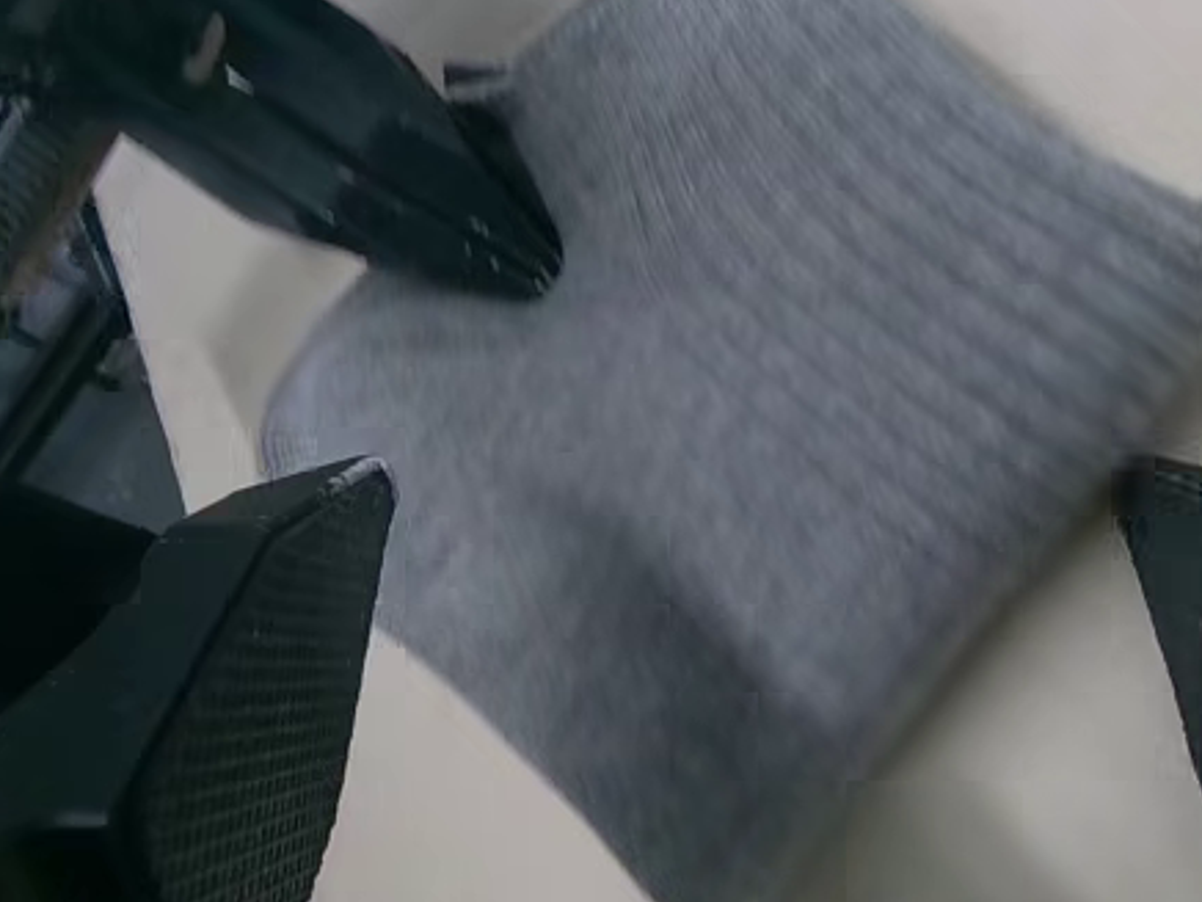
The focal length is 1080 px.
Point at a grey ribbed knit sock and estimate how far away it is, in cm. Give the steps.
Location: (864, 326)
Opposite edges: (466, 693), (974, 72)
Span in pixels = sqrt((974 - 466)^2 + (693 - 72)^2) = 802 px
Physical span: about 8.8 cm
Depth = focal length * physical span / span in pixels = 1080 * 8.8 / 802 = 11.9 cm
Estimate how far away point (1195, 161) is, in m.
0.105
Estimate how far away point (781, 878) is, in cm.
10.5
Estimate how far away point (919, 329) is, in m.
0.104
